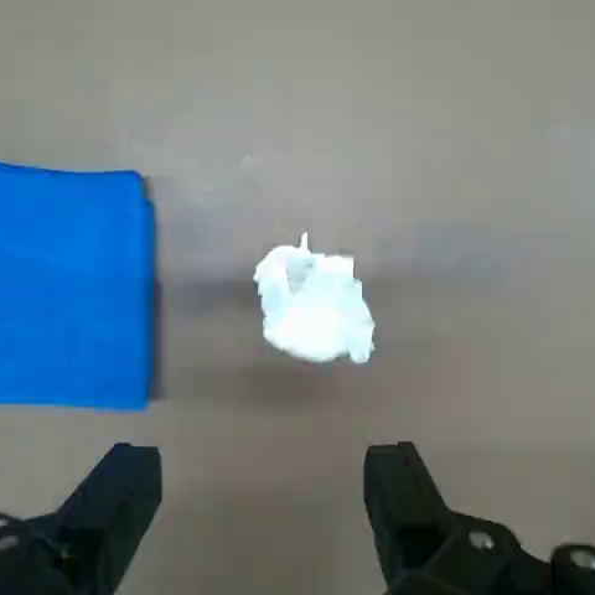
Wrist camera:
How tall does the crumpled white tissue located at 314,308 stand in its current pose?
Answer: 0.036 meters
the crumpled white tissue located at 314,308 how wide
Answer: 0.079 meters
